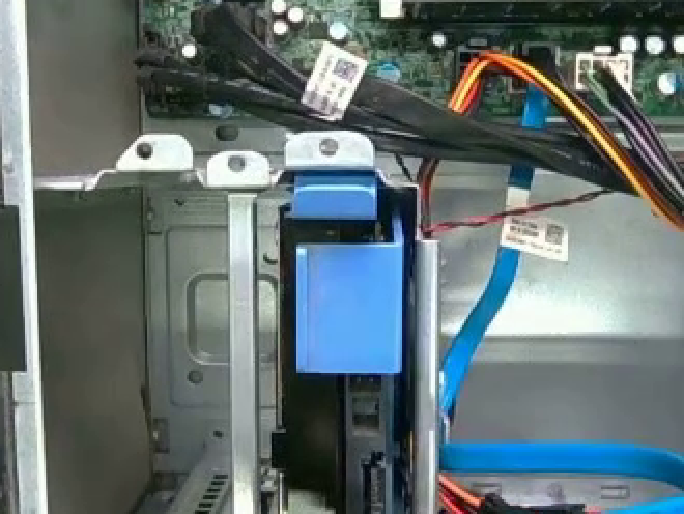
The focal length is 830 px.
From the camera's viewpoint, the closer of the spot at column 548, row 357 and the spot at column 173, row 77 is the spot at column 173, row 77.
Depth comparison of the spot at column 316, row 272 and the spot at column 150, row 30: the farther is the spot at column 150, row 30.
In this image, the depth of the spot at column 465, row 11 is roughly 281 millimetres.
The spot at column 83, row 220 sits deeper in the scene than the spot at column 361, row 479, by 73 millimetres.
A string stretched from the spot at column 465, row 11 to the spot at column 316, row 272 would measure 154 millimetres.
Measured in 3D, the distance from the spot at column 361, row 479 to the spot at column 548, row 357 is 171 millimetres.
